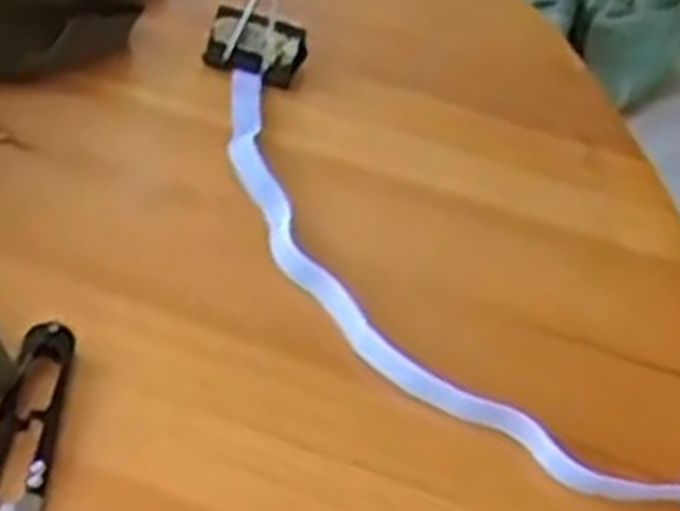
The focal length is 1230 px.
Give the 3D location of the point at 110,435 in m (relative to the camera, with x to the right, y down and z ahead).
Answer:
(-0.076, 0.059, 0.398)

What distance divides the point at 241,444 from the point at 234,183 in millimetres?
135

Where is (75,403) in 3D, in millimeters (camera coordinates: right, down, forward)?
(-90, 50, 408)

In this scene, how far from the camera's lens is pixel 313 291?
0.46 m

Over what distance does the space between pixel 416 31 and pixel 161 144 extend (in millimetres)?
145

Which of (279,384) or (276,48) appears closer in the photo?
(279,384)

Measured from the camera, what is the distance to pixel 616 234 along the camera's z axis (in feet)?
1.65

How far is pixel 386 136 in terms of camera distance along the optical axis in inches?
20.81

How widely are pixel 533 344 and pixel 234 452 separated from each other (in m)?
0.12

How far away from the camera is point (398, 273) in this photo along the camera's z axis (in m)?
0.48

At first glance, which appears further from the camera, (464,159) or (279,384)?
(464,159)

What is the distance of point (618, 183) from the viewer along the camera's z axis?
0.53 meters

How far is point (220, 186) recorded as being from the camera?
49.9cm

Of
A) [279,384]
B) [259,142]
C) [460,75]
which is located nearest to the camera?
[279,384]

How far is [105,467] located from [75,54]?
0.760 feet

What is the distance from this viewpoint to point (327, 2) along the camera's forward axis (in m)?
0.60

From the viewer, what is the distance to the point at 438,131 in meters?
0.54

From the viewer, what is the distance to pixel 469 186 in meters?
0.51

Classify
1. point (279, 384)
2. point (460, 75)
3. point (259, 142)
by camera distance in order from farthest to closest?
point (460, 75) > point (259, 142) > point (279, 384)

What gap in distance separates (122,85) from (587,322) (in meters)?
0.23

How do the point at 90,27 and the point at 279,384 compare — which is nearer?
the point at 279,384

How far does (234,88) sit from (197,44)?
0.03m

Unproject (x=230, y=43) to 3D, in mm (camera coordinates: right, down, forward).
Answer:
(-49, -94, 555)
